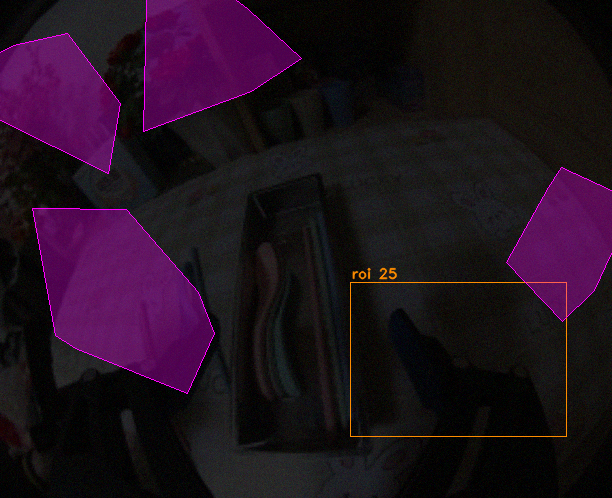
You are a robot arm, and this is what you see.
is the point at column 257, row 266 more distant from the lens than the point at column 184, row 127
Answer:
nope
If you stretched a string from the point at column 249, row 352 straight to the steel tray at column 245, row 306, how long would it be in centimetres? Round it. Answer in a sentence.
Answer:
It comes to 4 cm.
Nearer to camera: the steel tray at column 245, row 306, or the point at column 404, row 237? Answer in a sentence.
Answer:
I'd say the steel tray at column 245, row 306.
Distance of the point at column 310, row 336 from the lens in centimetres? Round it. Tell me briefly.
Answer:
Looks like 20 cm.
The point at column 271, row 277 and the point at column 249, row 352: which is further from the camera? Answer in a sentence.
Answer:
My answer is the point at column 271, row 277.
